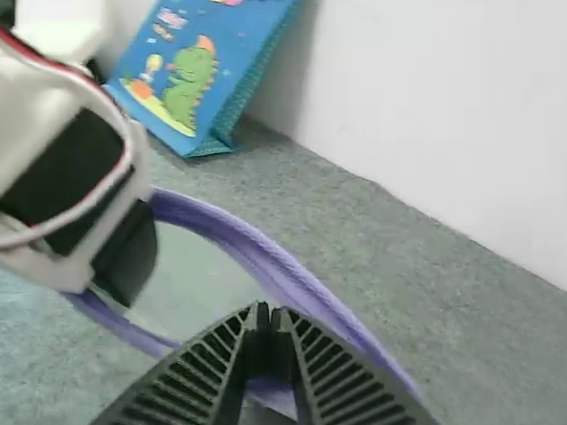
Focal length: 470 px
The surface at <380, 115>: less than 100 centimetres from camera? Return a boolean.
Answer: True
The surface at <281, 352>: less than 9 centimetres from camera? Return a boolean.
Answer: False
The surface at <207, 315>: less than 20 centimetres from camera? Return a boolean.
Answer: False
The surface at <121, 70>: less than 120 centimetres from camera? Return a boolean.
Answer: True
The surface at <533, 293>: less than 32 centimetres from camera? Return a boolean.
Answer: False
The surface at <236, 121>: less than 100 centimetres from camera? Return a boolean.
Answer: True
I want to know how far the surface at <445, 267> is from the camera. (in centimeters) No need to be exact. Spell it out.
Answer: Forty-two centimetres
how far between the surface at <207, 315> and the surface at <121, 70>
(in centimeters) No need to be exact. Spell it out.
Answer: Forty centimetres
